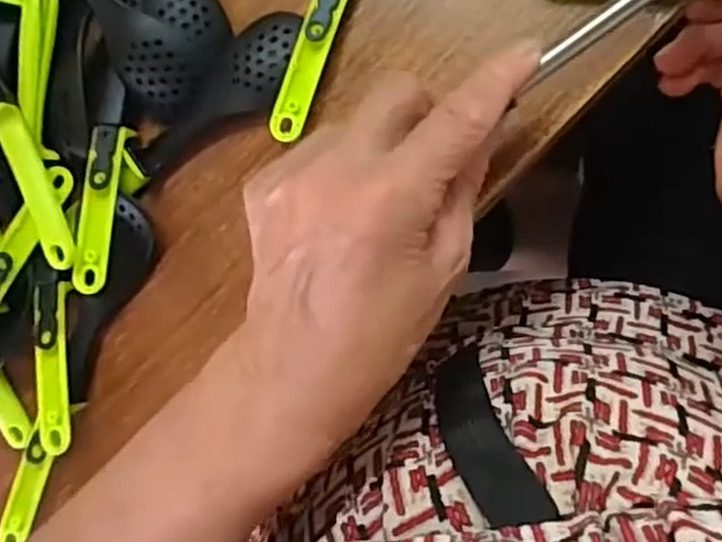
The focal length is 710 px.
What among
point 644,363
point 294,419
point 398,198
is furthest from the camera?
point 644,363

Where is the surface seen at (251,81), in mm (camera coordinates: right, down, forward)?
(-49, -87, 325)

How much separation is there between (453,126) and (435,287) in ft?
0.184

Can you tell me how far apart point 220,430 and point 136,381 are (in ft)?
0.373

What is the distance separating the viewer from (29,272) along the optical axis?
0.359 m

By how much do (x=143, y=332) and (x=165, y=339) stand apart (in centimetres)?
1.2

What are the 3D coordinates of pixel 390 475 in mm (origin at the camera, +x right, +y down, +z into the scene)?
(14, 82, 302)

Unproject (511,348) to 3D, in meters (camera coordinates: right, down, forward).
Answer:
(0.076, 0.037, 0.351)

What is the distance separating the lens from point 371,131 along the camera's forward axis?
24.9 cm

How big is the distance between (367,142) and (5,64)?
197 millimetres

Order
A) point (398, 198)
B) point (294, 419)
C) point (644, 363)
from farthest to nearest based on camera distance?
point (644, 363) → point (294, 419) → point (398, 198)

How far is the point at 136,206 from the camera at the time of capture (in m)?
0.352

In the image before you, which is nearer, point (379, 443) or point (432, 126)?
point (432, 126)

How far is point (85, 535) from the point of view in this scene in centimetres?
28.2

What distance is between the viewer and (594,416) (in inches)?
11.34

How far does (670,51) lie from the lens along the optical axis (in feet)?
0.944

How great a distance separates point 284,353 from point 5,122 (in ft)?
0.591

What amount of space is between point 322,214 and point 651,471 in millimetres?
160

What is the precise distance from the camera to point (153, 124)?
353 mm

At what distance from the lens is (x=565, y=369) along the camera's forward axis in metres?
0.319

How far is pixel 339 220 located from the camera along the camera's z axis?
0.235 m

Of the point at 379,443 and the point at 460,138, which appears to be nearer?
the point at 460,138
